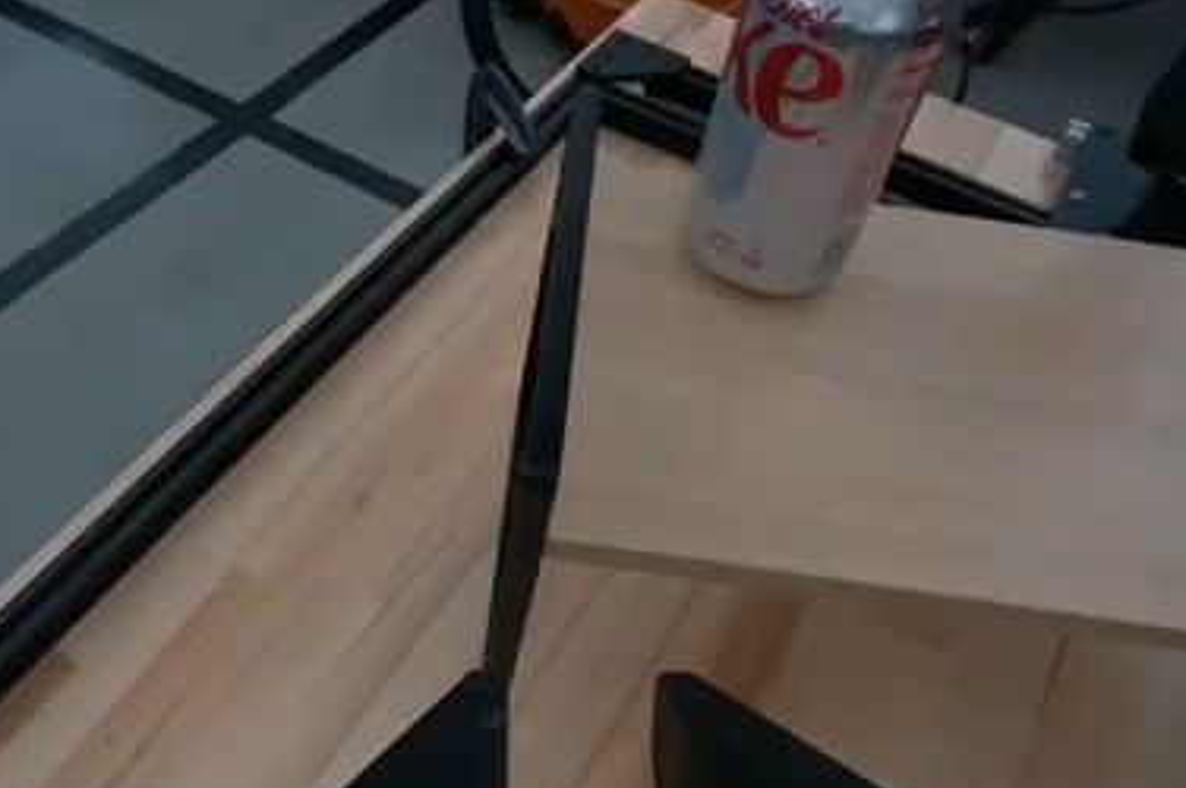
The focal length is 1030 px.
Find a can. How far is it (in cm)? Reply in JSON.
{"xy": [837, 52], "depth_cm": 29.7}
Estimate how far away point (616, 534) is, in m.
0.322
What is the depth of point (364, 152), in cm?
207.6
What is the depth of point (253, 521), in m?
0.490
